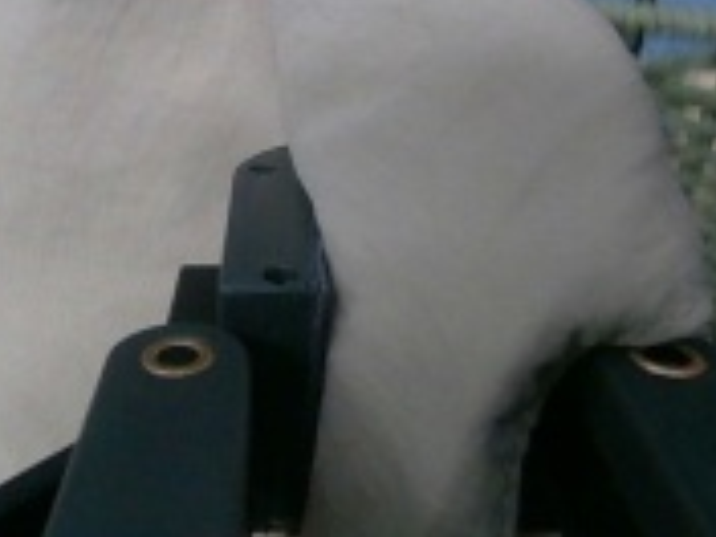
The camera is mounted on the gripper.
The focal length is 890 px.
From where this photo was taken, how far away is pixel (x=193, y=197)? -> 0.129 m.
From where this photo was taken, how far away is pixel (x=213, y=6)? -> 0.137 m.
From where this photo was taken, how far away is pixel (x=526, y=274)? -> 0.074 m.
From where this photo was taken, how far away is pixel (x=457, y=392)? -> 0.073 m.
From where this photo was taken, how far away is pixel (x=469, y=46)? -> 0.081 m.
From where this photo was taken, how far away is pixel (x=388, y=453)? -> 0.075 m.
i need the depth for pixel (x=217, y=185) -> 0.129 m.
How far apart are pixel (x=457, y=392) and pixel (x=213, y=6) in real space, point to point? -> 0.088 m.
